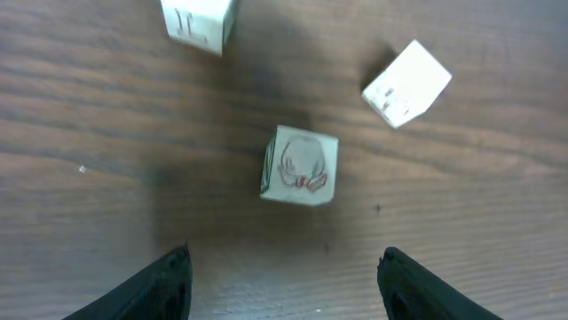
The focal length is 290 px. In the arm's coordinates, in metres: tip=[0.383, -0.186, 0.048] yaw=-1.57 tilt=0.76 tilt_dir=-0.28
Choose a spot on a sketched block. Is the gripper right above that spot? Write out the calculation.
Sketched block: pixel (301, 166)
Spot straight below the gripper: (256, 254)
Error right in the picture ≈ 0.013 m
Error up in the picture ≈ 0.039 m
Picture right, in the arm's axes = (cos(yaw), sin(yaw)) = (cos(-1.57), sin(-1.57)) = (0.001, -1.000)
Picture up, in the arm's axes = (-sin(yaw), cos(yaw)) = (1.000, 0.001)
Move = error right · picture right + error up · picture up = 0.013 · (0.001, -1.000) + 0.039 · (1.000, 0.001) = (0.039, -0.013) m
New position = tip + move = (0.383, -0.186) + (0.039, -0.013) = (0.422, -0.199) m
Length of the move = √(0.039² + (-0.013)²) = 0.041 m
Lined up (within 0.02 m)? 0.041 ≥ 0.02, so no
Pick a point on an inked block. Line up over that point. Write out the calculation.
Inked block: pixel (200, 22)
Spot straight below the gripper: (256, 254)
Error right in the picture ≈ -0.037 m
Error up in the picture ≈ 0.110 m
Picture right, in the arm's axes = (cos(yaw), sin(yaw)) = (cos(-1.57), sin(-1.57)) = (0.001, -1.000)
Picture up, in the arm's axes = (-sin(yaw), cos(yaw)) = (1.000, 0.001)
Move = error right · picture right + error up · picture up = -0.037 · (0.001, -1.000) + 0.110 · (1.000, 0.001) = (0.110, 0.037) m
New position = tip + move = (0.383, -0.186) + (0.110, 0.037) = (0.493, -0.149) m
Length of the move = √(0.110² + 0.037²) = 0.116 m
Lined up before the move (within 0.02 m)? 0.116 ≥ 0.02, so no
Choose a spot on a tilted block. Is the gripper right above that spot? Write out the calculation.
Tilted block: pixel (407, 82)
Spot straight below the gripper: (256, 254)
Error right in the picture ≈ 0.072 m
Error up in the picture ≈ 0.090 m
Picture right, in the arm's axes = (cos(yaw), sin(yaw)) = (cos(-1.57), sin(-1.57)) = (0.001, -1.000)
Picture up, in the arm's axes = (-sin(yaw), cos(yaw)) = (1.000, 0.001)
Move = error right · picture right + error up · picture up = 0.072 · (0.001, -1.000) + 0.090 · (1.000, 0.001) = (0.090, -0.072) m
New position = tip + move = (0.383, -0.186) + (0.090, -0.072) = (0.473, -0.258) m
Length of the move = √(0.090² + (-0.072)²) = 0.115 m
Lined up (within 0.02 m)? 0.115 ≥ 0.02, so no
